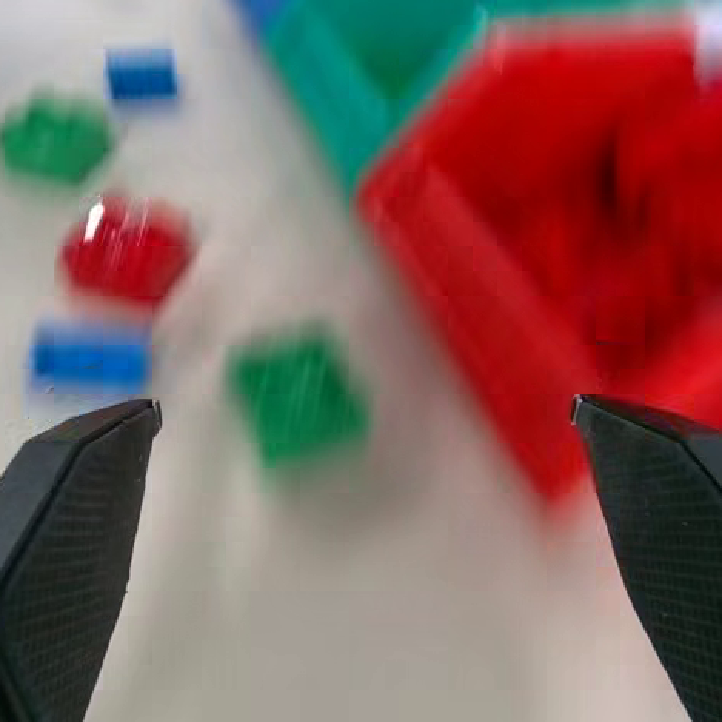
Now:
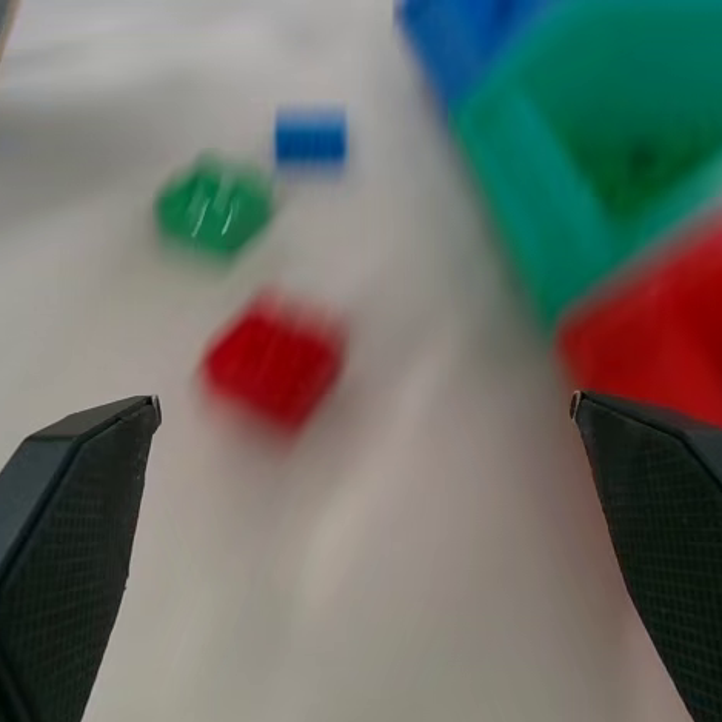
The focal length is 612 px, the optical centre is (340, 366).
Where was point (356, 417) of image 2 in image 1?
[206, 294]
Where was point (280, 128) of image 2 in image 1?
[112, 69]
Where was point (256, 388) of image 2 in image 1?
[112, 275]
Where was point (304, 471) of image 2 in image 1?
[165, 339]
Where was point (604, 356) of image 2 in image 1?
[390, 204]
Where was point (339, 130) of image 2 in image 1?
[168, 69]
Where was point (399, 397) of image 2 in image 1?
[242, 275]
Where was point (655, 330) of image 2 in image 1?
[421, 174]
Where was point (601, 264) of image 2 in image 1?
[383, 136]
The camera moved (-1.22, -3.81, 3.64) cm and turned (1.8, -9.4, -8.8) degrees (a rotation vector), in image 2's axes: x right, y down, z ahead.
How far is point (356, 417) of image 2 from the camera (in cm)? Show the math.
In image 1: (206, 294)
Lens distortion: small
Without the rotation = (206, 294) rotated by (-1.8, 9.4, 8.8) degrees = (319, 303)
Disparity in y = 303 - 417 = -114 px
Pixels from centre = 303 - 366 = -63 px
Depth = (focal length * move down - pixels from centre * move ahead) / disparity = (612 * (-3.81) - (-63) * 3.64) / (-114) = (-2331.72 - (-229.32)) / (-114) = -2102.4 / (-114) = 18.4 cm
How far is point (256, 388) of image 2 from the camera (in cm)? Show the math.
In image 1: (112, 275)
Lens distortion: small
Without the rotation = (112, 275) rotated by (-1.8, 9.4, 8.8) degrees = (235, 273)
Disparity in y = 273 - 388 = -115 px
Pixels from centre = 273 - 366 = -93 px
Depth = (focal length * move down - pixels from centre * move ahead) / disparity = (612 * (-3.81) - (-93) * 3.64) / (-115) = (-2331.72 - (-338.52)) / (-115) = -1993.2 / (-115) = 17.3 cm
